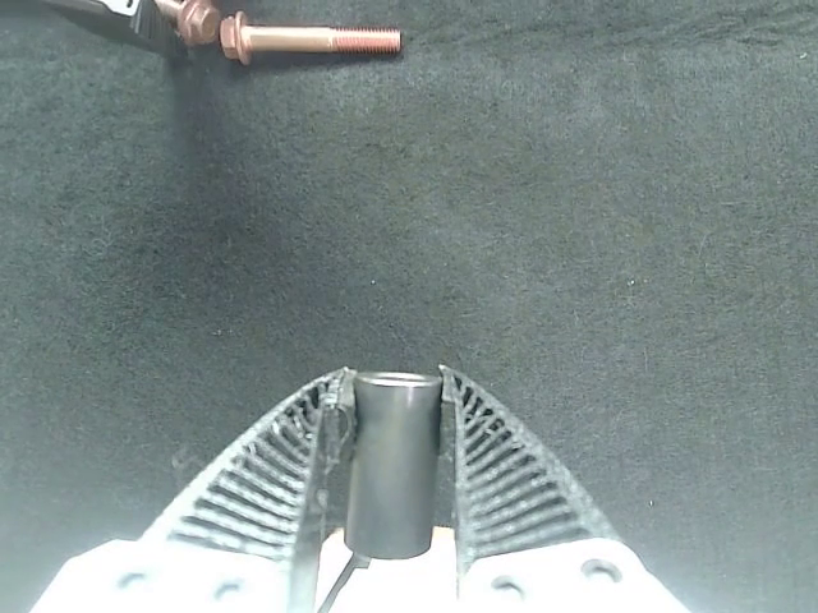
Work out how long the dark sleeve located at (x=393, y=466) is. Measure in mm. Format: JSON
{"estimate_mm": 39}
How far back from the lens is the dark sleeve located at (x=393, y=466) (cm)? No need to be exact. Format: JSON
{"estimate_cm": 12}
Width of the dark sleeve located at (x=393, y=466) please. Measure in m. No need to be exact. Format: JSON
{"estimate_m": 0.02}
